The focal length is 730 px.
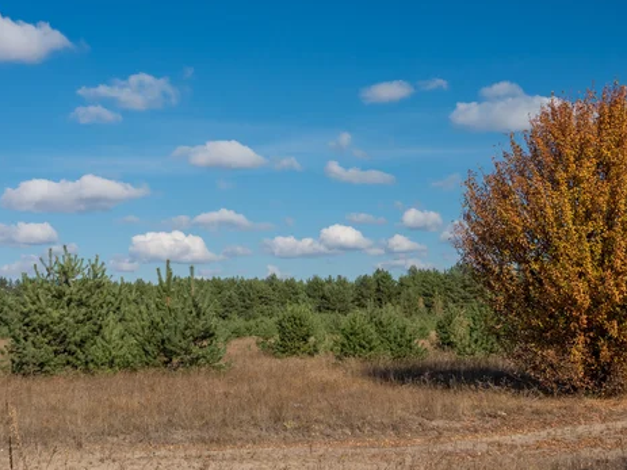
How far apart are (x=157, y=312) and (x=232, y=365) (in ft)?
9.35

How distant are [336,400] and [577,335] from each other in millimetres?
5333

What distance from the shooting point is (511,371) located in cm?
1956

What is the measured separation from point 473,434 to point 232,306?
5911 cm

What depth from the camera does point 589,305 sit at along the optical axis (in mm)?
15327

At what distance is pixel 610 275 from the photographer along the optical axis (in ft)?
49.1

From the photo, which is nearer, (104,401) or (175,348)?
(104,401)

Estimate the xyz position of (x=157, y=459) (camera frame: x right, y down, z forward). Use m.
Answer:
(-2.24, 3.23, 10.44)

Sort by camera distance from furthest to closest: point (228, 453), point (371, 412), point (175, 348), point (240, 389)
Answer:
point (175, 348) > point (240, 389) > point (371, 412) > point (228, 453)

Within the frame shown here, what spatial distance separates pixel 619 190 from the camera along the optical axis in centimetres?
1531

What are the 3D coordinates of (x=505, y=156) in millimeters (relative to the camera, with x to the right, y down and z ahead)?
(4517, -1845, 17088)

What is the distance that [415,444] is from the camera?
11680 millimetres

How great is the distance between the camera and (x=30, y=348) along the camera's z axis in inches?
793

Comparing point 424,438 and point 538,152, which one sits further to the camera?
point 538,152

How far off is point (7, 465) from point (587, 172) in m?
12.2

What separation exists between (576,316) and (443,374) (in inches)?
202

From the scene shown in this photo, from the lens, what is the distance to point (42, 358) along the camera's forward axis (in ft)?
66.4

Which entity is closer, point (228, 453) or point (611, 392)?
point (228, 453)

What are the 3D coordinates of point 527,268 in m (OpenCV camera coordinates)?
(4.69, 0.74, 15.98)

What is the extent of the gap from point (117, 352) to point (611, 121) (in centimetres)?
1441

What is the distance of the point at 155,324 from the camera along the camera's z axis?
21.3 m

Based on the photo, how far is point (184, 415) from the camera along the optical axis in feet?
44.4

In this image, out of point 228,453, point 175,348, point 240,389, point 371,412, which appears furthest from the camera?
point 175,348
